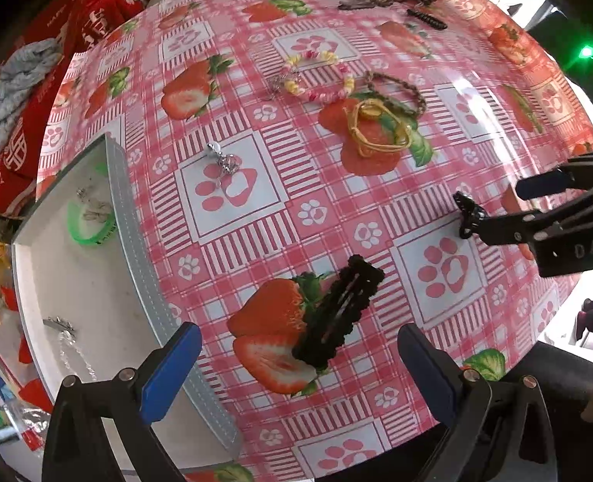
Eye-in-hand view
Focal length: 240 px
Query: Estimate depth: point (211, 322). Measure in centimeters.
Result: 16
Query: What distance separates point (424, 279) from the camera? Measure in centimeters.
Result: 16
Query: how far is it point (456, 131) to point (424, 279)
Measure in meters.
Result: 0.14
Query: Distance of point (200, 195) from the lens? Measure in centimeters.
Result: 17
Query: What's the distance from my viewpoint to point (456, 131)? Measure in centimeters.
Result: 17
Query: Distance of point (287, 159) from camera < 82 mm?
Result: no
